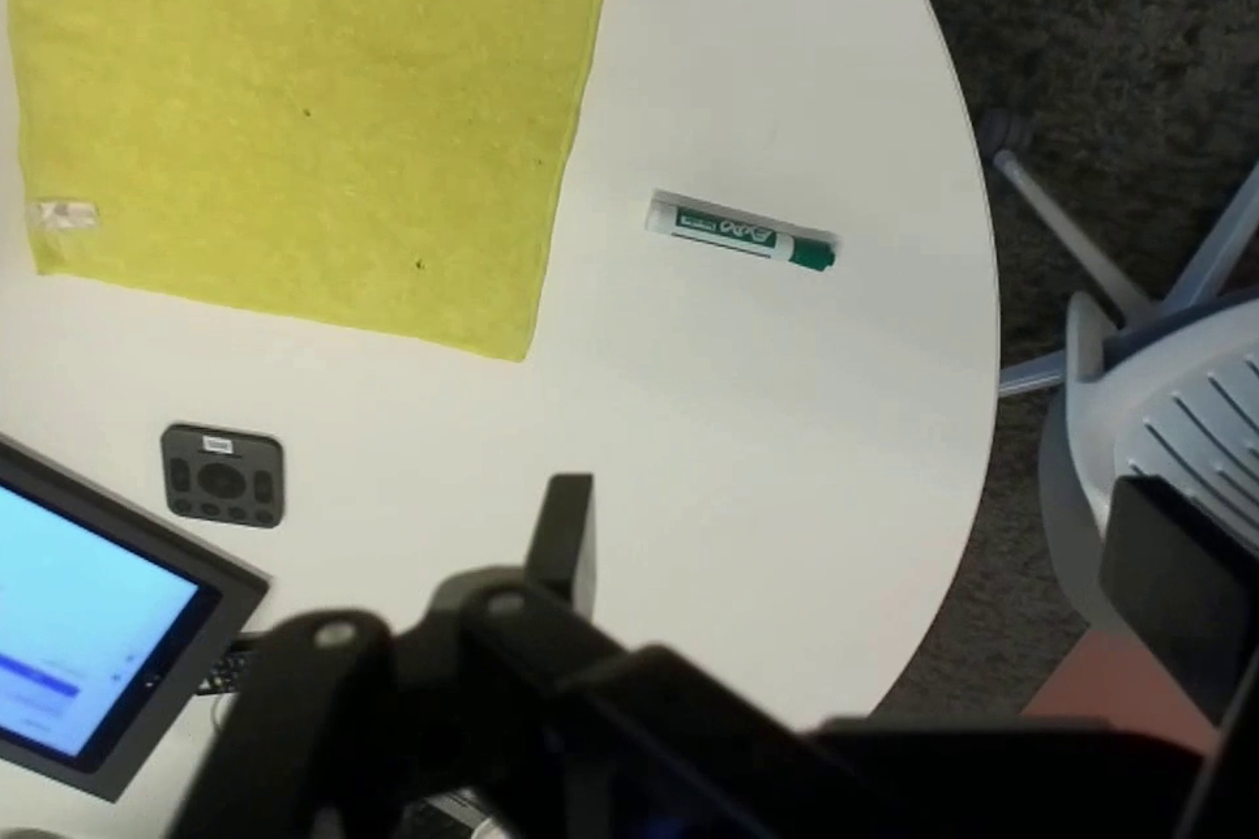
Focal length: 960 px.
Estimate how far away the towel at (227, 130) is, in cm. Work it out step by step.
True span ≈ 32.7 cm
Edge pixels: (20, 130), (576, 130)
Span in pixels = 576 - 20 = 556 px
Depth = focal length * true span / span in pixels = 960 * 32.7 / 556 = 56.5 cm
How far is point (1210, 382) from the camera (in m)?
0.928
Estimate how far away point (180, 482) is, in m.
0.691
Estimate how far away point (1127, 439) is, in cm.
94.0
